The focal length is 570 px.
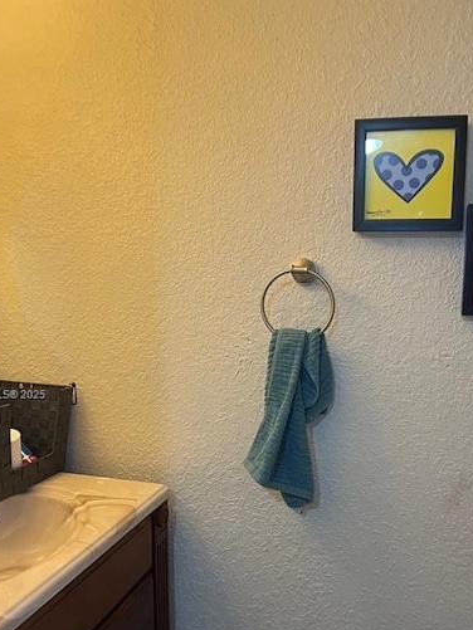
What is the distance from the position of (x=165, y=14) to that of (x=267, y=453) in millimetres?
1001

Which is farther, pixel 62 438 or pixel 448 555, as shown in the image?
pixel 62 438

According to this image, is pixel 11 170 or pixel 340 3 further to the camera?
pixel 11 170

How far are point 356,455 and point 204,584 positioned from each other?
543mm

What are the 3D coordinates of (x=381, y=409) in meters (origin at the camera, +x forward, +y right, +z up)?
(1.26, 0.34, -0.22)

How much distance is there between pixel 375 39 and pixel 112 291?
31.8 inches

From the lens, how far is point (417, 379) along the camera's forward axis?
124 centimetres

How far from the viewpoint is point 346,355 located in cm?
128

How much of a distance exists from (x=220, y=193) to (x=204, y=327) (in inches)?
12.2

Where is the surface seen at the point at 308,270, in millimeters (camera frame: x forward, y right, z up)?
(1279, 164, 93)

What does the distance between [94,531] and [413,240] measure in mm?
903

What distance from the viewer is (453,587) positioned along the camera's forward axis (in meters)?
1.23

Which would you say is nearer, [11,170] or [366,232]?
[366,232]

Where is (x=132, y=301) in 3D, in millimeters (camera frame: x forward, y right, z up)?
(1431, -249, 26)

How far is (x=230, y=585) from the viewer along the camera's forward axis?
139cm

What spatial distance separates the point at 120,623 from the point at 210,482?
38 cm

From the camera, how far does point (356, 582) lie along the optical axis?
129 centimetres

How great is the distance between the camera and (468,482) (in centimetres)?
121

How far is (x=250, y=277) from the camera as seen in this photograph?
1340 millimetres

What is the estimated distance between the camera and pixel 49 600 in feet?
3.12

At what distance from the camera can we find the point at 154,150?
140 cm
